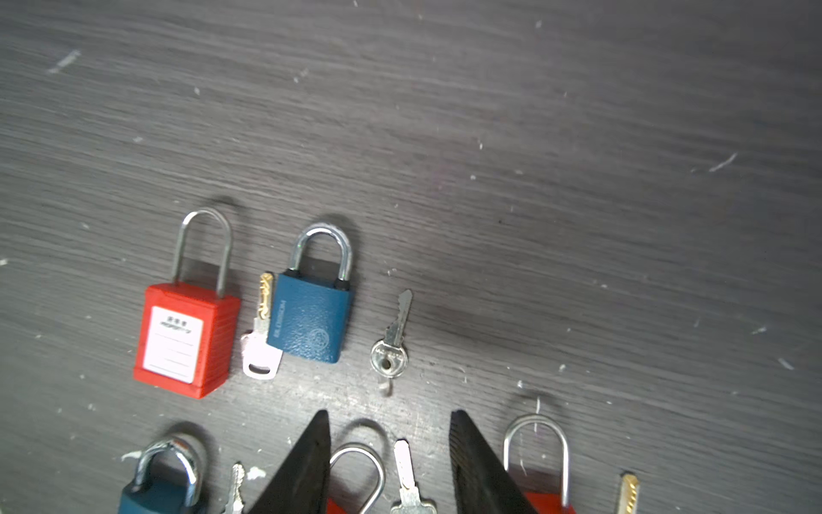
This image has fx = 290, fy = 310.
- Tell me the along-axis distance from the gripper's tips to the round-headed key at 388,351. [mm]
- 51 millimeters
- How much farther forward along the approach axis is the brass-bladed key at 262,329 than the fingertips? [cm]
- 6.1 centimeters
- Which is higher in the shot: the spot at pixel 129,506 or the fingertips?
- The fingertips
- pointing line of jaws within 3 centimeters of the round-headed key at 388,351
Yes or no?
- Yes
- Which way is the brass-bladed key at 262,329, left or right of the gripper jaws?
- Left
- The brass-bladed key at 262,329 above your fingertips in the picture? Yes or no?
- Yes
